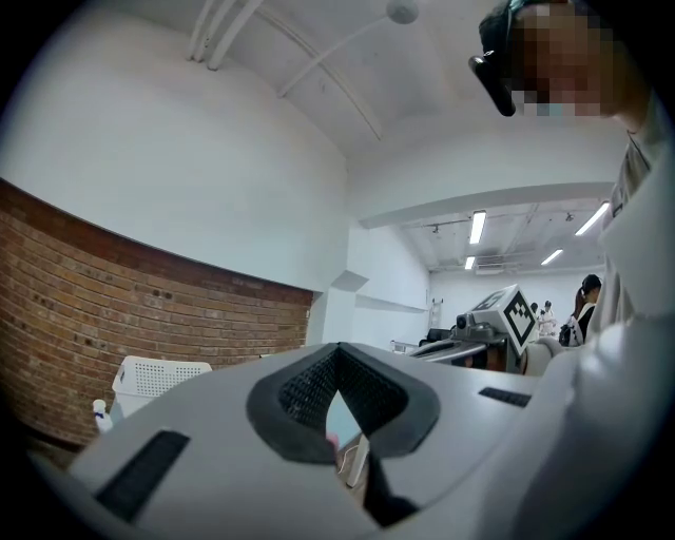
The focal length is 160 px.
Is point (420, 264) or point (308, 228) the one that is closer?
point (308, 228)

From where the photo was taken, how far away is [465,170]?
36.69 inches

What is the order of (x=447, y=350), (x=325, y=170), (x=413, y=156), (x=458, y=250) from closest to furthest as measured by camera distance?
(x=447, y=350), (x=413, y=156), (x=325, y=170), (x=458, y=250)

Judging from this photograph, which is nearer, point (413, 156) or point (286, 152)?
point (286, 152)

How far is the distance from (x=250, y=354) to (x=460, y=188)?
1.942m

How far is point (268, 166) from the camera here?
100.2cm

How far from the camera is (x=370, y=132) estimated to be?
4.826 ft

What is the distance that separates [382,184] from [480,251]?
4.599m

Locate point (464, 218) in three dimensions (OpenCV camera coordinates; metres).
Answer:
(2.487, -0.928, 2.576)

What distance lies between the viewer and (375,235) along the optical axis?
2309 millimetres

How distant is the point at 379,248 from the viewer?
7.737 feet

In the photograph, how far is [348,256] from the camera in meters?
1.322

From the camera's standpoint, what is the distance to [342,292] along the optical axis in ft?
4.860

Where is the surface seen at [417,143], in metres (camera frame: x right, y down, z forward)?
(0.791, -1.222, 1.262)

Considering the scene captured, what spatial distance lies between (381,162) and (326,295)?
148.3cm

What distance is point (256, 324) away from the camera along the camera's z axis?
3.340 ft

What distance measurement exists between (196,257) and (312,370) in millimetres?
925

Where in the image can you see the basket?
(159, 378)
